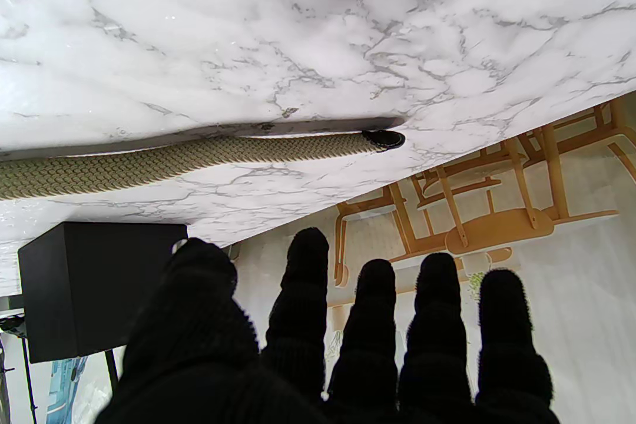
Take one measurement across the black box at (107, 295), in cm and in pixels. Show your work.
Physical size: about 14.3 cm
Endpoints: (100, 223), (113, 347)
Apparent size = sqrt((113 - 100)^2 + (347 - 223)^2) = 125 px
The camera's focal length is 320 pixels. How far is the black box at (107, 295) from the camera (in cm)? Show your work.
Depth = focal length * physical size / apparent size = 320 * 14.3 / 125 = 36.6 cm
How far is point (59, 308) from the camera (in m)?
0.351
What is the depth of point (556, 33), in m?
0.206
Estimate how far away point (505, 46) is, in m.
0.208
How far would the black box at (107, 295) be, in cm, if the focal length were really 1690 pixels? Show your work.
Depth = focal length * physical size / apparent size = 1690 * 14.3 / 125 = 193.3 cm
